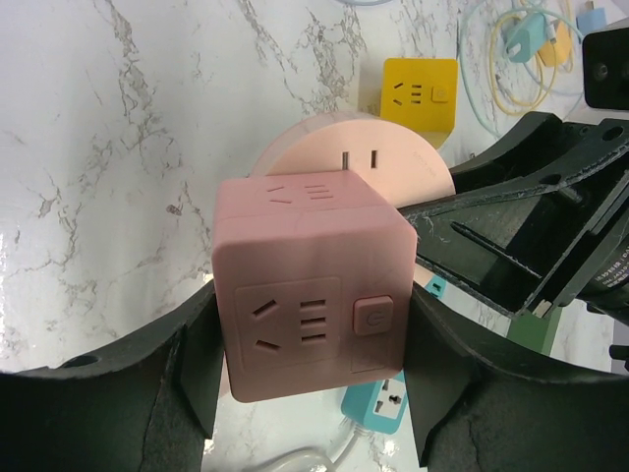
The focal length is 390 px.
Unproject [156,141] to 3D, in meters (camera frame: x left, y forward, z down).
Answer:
(0.109, 0.256, -0.064)

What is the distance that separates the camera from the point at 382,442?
0.39 m

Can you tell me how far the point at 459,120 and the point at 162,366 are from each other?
436mm

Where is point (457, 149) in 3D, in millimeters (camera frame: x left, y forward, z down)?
(-156, 435, -99)

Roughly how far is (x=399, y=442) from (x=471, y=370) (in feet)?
1.25

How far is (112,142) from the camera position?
0.24m

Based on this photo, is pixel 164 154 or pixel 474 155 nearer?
pixel 164 154

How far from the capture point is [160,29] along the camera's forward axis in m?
0.25

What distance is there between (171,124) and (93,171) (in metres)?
0.06

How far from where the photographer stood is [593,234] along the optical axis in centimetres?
17.4

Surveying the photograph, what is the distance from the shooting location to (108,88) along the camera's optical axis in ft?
0.78

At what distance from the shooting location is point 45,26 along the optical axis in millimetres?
219

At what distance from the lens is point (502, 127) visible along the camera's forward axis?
1.590ft

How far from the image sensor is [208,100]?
274 millimetres

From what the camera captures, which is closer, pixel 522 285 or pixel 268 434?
pixel 522 285

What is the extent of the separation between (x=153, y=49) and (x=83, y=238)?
0.13 m

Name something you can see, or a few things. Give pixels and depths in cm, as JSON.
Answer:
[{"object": "pink cube socket", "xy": [310, 295], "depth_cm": 11.0}]

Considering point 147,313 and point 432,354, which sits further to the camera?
point 147,313
